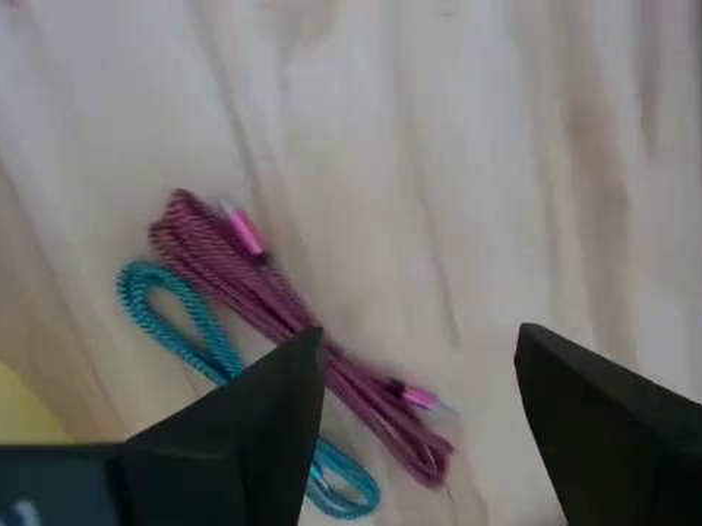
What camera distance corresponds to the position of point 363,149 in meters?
0.202

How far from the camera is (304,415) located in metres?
0.088

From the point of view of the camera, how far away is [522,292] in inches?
9.17

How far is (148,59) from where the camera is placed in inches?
6.91

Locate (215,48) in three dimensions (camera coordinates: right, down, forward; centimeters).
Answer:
(-5.1, -8.2, 18.2)

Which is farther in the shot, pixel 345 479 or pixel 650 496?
pixel 345 479

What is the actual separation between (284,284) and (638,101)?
20.8 cm

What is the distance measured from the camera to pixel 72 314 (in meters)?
0.177

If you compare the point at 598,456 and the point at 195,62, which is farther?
the point at 195,62

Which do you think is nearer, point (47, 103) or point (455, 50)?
point (47, 103)

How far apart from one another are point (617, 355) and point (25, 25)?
1.002 ft

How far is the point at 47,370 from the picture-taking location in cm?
17.6

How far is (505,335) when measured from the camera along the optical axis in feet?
0.761

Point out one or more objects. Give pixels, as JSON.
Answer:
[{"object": "teal cable", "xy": [196, 344]}, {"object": "dark red cable", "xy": [269, 298]}]

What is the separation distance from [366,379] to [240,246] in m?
0.080

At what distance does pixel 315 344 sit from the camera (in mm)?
93

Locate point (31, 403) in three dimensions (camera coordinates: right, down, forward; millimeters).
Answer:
(-117, 52, 176)
